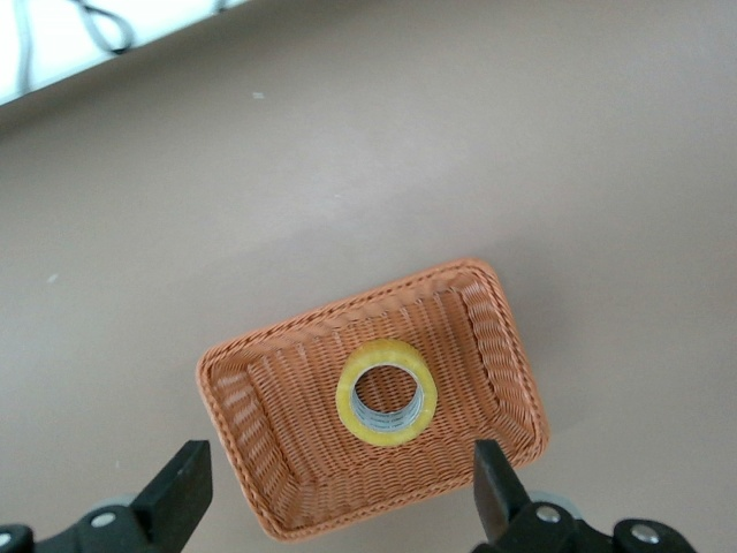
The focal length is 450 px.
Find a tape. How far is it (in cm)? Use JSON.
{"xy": [380, 429], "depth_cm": 50.1}
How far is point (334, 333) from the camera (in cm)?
53.5
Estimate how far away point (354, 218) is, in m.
0.524
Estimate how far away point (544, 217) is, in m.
0.523
